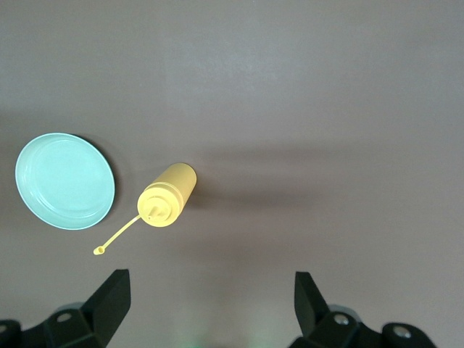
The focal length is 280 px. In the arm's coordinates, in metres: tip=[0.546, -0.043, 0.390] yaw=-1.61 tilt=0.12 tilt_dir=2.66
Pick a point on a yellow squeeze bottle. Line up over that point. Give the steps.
Yellow squeeze bottle: at (167, 196)
Where the gripper would land: (236, 160)
Error right in the image ≈ -0.092 m
Error up in the image ≈ -0.022 m
Image right, in the arm's axes = (cos(yaw), sin(yaw)) = (cos(-1.61), sin(-1.61)) = (-0.039, -0.999)
Image up, in the arm's axes = (-sin(yaw), cos(yaw)) = (0.999, -0.039)
Move = error right * image right + error up * image up = -0.092 * (-0.039, -0.999) + (-0.022) * (0.999, -0.039) = (-0.018, 0.093) m
New position = tip + move = (0.546, -0.043) + (-0.018, 0.093) = (0.528, 0.050) m
Length of the move = sqrt((-0.018)^2 + 0.093^2) = 0.095 m
Lined up before moving (within 0.02 m)? 0.095 >= 0.02, so no
